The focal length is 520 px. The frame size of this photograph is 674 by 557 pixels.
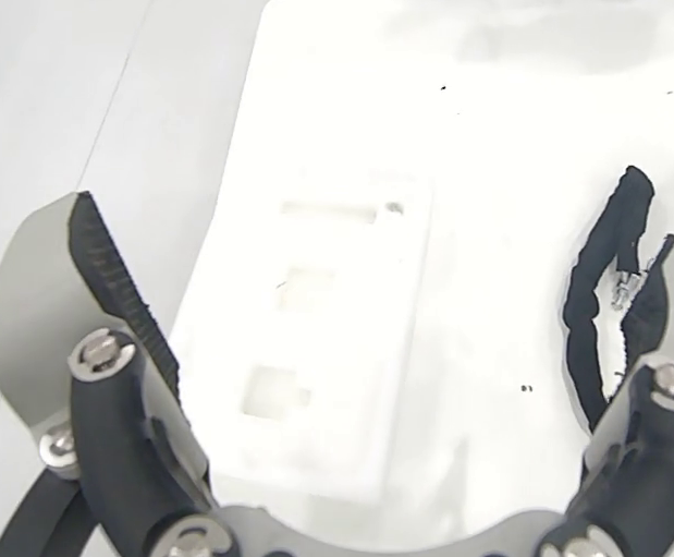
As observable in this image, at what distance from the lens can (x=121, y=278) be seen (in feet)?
0.356

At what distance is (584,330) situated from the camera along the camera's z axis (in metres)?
0.431

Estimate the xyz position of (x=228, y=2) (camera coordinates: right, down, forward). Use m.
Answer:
(-0.347, -0.859, 1.572)

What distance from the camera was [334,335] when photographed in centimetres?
44.9

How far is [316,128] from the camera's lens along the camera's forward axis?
22.95 inches

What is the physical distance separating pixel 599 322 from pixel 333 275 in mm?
239

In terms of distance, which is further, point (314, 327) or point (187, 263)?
point (187, 263)

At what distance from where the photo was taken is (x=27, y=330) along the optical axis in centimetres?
9.2

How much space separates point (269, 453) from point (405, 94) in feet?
1.325

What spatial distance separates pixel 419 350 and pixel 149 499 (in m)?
0.404

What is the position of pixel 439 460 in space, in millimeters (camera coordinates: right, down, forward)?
(82, 144, 428)

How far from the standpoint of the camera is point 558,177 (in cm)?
51.1

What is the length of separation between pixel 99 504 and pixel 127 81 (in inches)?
64.79

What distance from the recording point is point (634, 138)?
514mm

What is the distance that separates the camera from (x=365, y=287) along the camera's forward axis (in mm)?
461

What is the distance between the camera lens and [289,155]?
20.88 inches

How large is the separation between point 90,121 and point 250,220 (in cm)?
118.8

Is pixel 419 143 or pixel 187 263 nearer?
pixel 419 143

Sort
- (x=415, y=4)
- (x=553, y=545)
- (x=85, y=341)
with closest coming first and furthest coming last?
(x=553, y=545)
(x=85, y=341)
(x=415, y=4)

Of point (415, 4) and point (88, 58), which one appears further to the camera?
point (88, 58)

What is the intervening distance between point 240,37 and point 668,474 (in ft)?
5.389

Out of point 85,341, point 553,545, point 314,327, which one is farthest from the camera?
point 314,327

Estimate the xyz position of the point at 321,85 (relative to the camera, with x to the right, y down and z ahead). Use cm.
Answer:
(-1.9, -23.0, 60.8)
